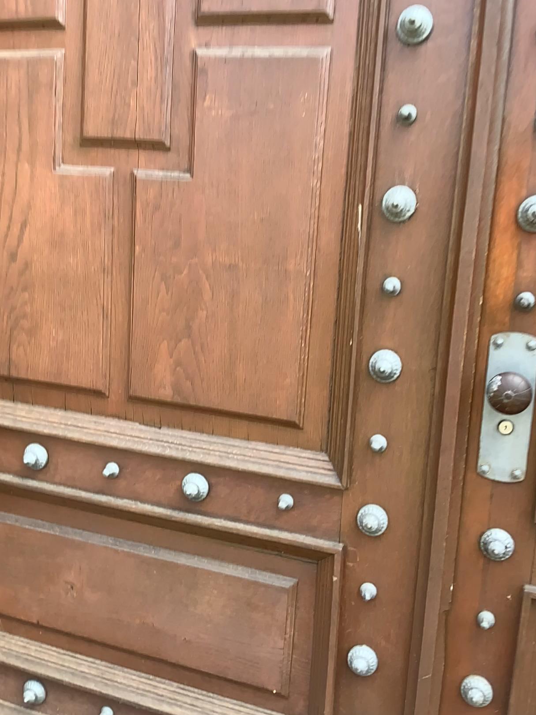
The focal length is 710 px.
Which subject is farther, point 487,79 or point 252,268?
point 252,268

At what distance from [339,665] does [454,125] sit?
1088 mm

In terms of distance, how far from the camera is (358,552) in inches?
55.8

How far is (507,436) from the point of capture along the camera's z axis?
1.30m

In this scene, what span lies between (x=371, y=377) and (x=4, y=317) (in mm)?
871

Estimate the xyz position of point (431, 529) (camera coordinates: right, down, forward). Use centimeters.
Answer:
(31, 33, 135)

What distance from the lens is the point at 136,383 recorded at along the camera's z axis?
1.55m

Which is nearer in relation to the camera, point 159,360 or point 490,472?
point 490,472

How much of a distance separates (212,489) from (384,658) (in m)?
0.48

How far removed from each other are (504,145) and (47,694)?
1.60m

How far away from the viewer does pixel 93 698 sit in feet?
5.57

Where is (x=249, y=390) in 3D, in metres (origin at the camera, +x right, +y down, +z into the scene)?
(-0.04, 0.07, 1.46)

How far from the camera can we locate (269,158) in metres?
1.37

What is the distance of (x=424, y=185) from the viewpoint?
127 cm

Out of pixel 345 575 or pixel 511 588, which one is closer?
pixel 511 588

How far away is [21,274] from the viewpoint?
1.61m

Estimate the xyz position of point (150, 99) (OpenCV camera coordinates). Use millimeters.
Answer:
(-241, -529, 1432)

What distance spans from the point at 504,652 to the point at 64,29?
1549 millimetres

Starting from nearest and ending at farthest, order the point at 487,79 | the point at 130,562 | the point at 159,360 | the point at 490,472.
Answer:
the point at 487,79 → the point at 490,472 → the point at 159,360 → the point at 130,562

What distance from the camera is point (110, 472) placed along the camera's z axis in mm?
1589

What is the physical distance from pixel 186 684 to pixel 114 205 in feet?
3.53

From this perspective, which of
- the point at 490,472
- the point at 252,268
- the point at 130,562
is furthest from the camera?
the point at 130,562

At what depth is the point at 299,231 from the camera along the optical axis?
1.38m
